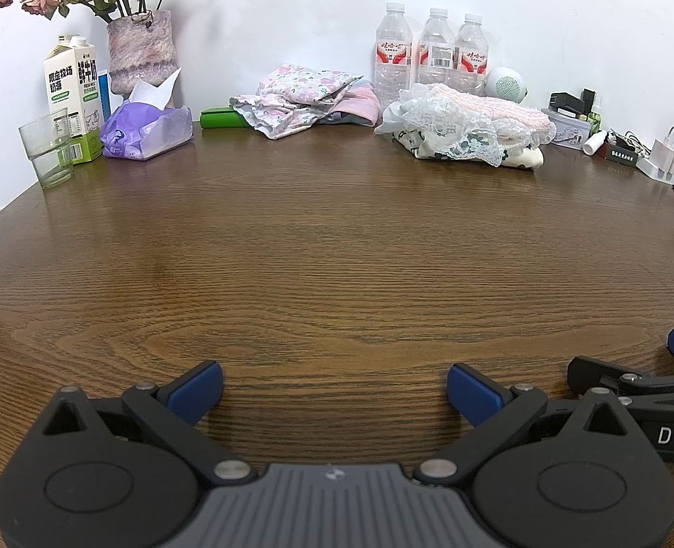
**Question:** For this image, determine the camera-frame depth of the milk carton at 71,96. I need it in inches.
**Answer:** 15.1 inches

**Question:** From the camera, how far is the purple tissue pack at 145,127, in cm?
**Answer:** 40.9 centimetres

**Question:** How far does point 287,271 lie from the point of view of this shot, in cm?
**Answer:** 22.6 centimetres

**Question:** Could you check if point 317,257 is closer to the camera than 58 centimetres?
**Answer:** Yes

